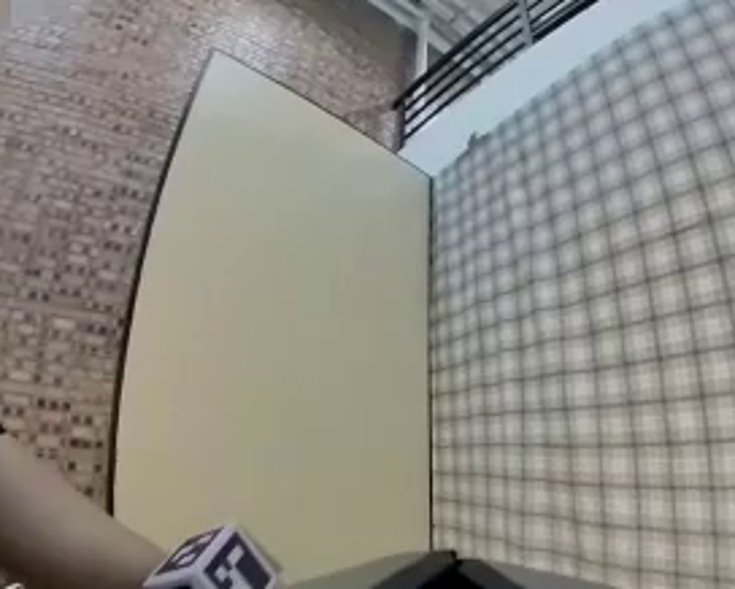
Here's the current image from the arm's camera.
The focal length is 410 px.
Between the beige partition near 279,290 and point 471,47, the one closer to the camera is the beige partition near 279,290.
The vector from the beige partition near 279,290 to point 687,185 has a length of 3.2 ft.
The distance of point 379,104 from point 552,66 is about 6.1 ft.
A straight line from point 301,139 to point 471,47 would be 8.4 ft long.
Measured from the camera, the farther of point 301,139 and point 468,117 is point 468,117.
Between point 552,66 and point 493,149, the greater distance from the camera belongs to point 552,66.
